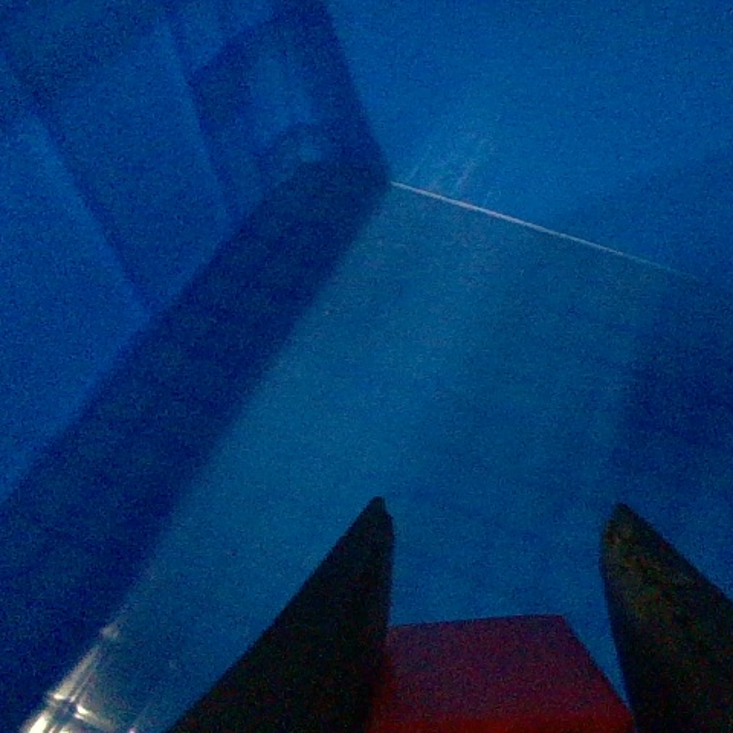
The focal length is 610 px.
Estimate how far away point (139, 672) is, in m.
0.216
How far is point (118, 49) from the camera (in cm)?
21.7
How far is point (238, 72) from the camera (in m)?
0.281
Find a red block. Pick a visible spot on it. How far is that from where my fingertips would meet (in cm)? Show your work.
Where the fingertips would meet: at (492, 521), depth ≈ 10.1 cm
Red block: at (492, 672), depth ≈ 7.8 cm
Forward = object depth − fingertip depth = 7.8 − 10.1 = -2.3 cm
Right of the fingertips ≈ -0.2 cm
Down from the fingertips ≈ 1.4 cm
Straight-line distance = √(forward² + right² + down²) = √((-2.3)² + (-0.2)² + 1.4²) = 2.7 cm
